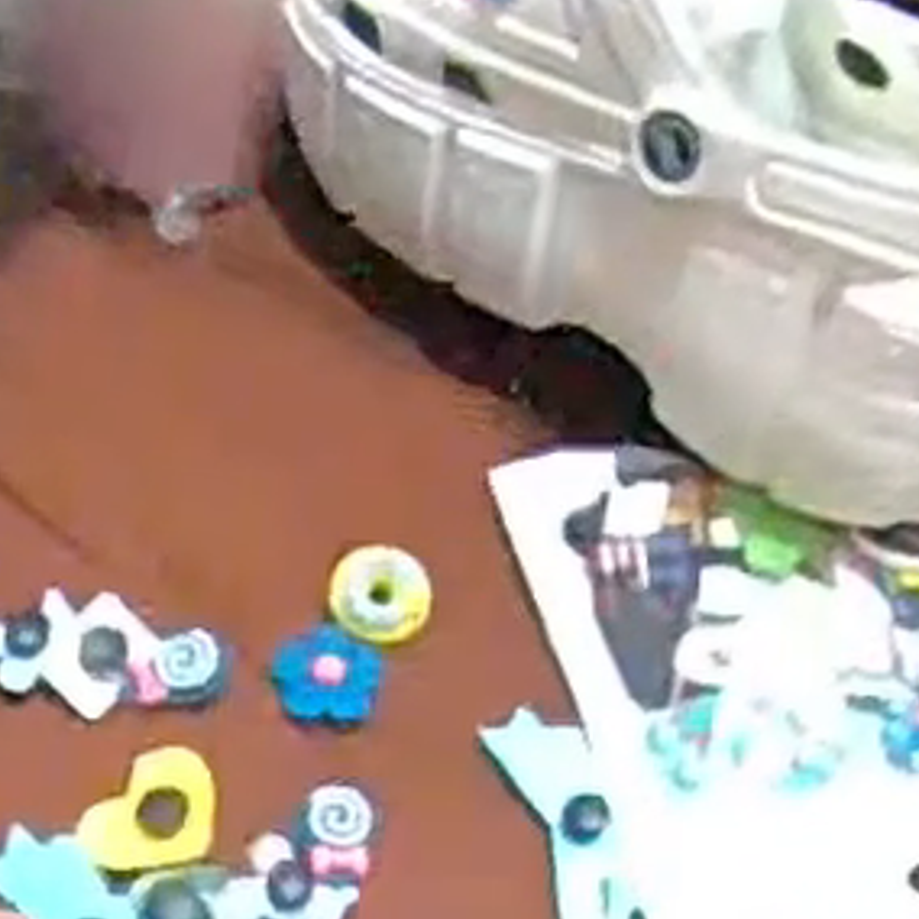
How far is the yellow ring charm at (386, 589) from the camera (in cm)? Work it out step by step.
Edge pixels: (325, 595), (434, 595)
True span ≈ 2.6 cm
Span in pixels = 434 − 325 = 109 px
Focal length ≈ 2130 px
Depth = focal length × true span ÷ span in pixels = 2130 × 2.6 ÷ 109 = 50.8 cm
